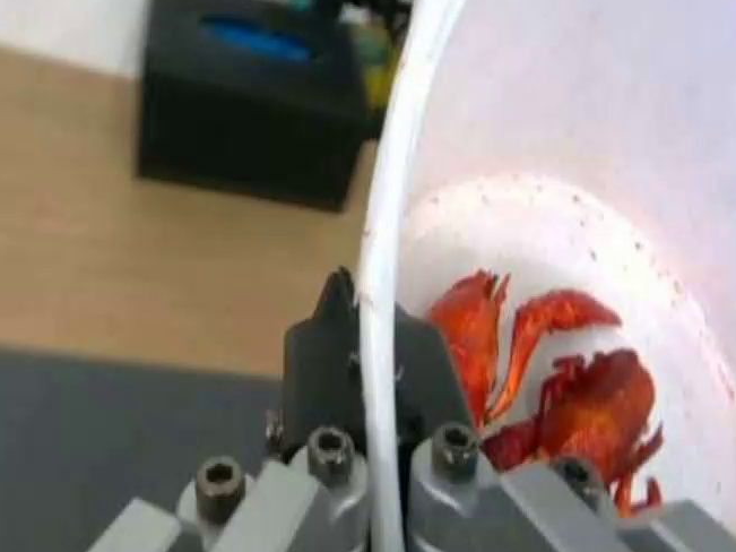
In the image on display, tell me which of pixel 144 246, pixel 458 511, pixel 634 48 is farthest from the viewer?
pixel 144 246

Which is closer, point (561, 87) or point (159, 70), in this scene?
point (561, 87)

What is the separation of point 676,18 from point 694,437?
118 mm

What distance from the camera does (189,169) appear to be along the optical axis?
479 mm

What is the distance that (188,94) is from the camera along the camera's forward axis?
44.0cm

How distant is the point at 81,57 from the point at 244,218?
8.51 inches

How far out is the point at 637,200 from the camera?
0.777ft

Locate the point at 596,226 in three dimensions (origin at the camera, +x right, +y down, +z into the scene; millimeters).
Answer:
(91, -15, 235)

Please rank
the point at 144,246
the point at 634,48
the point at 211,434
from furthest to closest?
the point at 144,246 → the point at 211,434 → the point at 634,48

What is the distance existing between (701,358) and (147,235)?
38.9 cm

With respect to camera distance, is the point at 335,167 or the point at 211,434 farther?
the point at 335,167

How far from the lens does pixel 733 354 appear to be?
237 millimetres

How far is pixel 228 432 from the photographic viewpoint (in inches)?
14.94

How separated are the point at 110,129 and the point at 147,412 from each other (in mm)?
246

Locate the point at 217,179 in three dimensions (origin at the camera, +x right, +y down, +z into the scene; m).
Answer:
(-0.136, -0.066, 0.492)

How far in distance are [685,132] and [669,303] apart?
0.051m

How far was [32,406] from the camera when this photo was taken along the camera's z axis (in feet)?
1.102

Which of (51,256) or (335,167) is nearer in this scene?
(51,256)

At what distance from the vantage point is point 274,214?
52.2cm

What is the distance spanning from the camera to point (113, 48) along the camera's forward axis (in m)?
0.535

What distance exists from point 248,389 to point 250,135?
0.170 metres

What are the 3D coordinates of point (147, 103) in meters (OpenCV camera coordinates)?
(-0.180, -0.106, 0.437)

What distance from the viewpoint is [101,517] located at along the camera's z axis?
315mm
